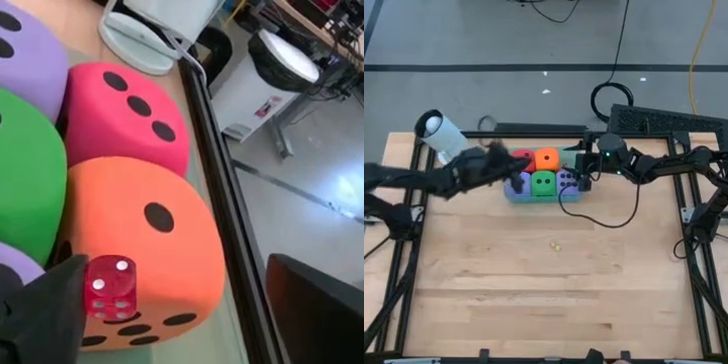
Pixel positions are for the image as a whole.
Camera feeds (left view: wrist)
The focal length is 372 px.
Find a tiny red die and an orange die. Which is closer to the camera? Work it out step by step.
Tiny red die: pixel (112, 288), depth: about 9.9 cm
Orange die: pixel (151, 246), depth: about 16.0 cm
Depths: 9.9 < 16.0
Answer: tiny red die
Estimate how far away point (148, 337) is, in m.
0.190
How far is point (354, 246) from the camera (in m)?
2.354
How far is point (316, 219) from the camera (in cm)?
229.3
